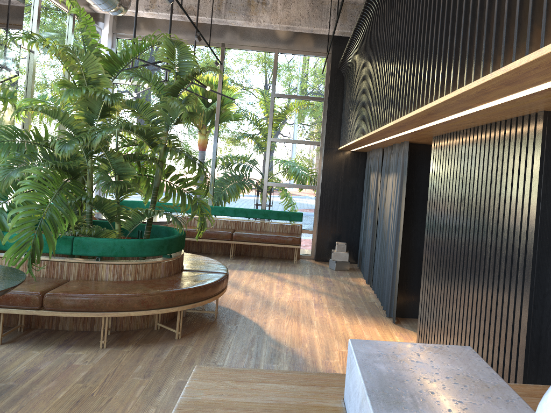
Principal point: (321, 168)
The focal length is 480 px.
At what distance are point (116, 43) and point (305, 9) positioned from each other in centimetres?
350

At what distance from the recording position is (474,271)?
326 centimetres

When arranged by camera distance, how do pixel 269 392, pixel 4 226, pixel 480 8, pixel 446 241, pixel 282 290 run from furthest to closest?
pixel 282 290, pixel 4 226, pixel 446 241, pixel 480 8, pixel 269 392

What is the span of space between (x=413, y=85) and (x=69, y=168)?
3.50 meters

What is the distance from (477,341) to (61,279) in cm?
353

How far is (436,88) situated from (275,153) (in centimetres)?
621

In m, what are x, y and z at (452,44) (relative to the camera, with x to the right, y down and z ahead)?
(0.70, -0.66, 2.54)

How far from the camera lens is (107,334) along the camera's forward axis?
4.29 meters

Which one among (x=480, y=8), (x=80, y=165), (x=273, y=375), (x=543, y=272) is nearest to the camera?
(x=273, y=375)

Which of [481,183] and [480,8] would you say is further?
[481,183]

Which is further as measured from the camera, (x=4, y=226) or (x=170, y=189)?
(x=170, y=189)

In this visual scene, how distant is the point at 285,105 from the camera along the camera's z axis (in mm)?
8775

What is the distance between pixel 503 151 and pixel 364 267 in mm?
4884

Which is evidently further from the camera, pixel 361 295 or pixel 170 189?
pixel 361 295

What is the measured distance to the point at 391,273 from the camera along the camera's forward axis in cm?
548

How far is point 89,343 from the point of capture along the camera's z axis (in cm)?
405

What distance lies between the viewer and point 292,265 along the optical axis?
8041 millimetres

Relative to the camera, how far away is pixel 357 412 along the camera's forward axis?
99 cm

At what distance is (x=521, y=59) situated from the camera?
162 centimetres

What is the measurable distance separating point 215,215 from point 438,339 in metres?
5.64

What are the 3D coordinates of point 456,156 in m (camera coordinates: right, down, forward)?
(1.08, -0.10, 3.82)

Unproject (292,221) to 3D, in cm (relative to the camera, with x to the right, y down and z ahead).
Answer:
(-52, 98, 877)

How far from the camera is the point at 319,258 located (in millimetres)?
8568
